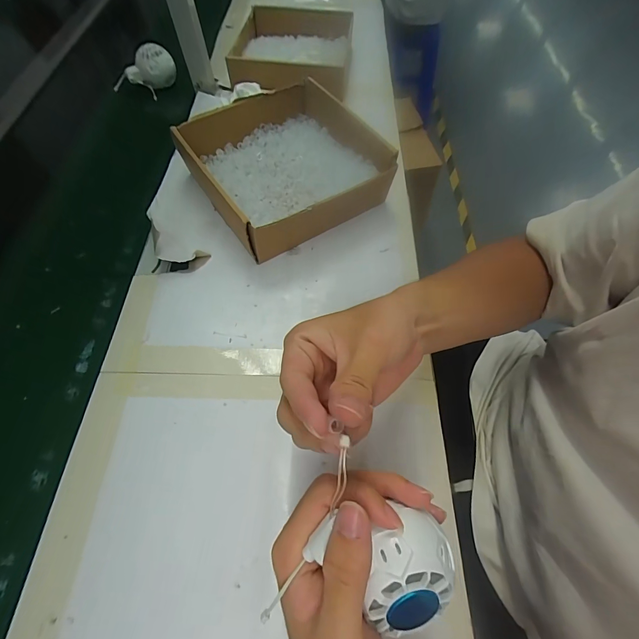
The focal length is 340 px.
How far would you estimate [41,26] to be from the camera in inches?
41.71

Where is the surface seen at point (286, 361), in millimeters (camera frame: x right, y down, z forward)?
(-20, 25, 203)

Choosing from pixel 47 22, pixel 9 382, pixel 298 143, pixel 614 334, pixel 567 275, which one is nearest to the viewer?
pixel 614 334

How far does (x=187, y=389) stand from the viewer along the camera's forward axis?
33.4 centimetres

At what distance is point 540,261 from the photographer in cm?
32.4

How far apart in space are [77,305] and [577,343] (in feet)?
1.668

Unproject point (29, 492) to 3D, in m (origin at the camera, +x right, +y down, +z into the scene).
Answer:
(-0.256, 0.152, 0.300)

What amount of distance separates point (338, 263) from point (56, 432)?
0.338m

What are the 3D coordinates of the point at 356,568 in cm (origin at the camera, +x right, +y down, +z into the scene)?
(1.7, 11.2, 15.3)

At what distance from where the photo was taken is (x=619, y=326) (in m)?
0.246

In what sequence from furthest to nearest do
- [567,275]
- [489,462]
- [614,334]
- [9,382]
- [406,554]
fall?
[489,462]
[9,382]
[567,275]
[614,334]
[406,554]

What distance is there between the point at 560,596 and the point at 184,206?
550mm

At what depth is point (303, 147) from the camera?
0.478 metres

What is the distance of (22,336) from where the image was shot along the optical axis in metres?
0.371

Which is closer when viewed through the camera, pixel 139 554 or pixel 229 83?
pixel 139 554

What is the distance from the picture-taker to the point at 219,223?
1.472 feet

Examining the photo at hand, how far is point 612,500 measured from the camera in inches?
9.56

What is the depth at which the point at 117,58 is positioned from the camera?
1.337 meters

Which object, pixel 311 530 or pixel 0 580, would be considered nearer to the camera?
pixel 311 530

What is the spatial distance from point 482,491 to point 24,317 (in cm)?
57.8

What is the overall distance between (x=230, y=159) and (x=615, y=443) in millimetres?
513

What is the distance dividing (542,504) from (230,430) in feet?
0.953

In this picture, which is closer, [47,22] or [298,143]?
[298,143]
